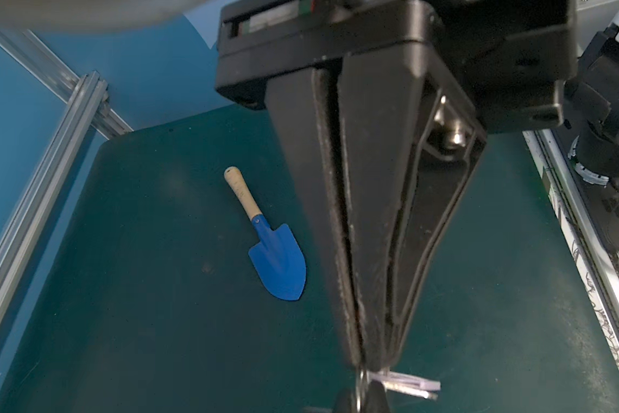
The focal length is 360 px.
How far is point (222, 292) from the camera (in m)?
0.46
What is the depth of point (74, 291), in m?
0.52
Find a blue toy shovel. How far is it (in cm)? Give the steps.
Position in the image: (278, 261)
Endpoints: (231, 166), (298, 299)
Span in the image = sqrt((298 - 231)**2 + (299 - 166)**2) = 149 px
Physical span ~ 20.1 cm
Distance = focal length * physical span / span in the image = 360 * 20.1 / 149 = 48.6 cm
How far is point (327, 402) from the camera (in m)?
0.36
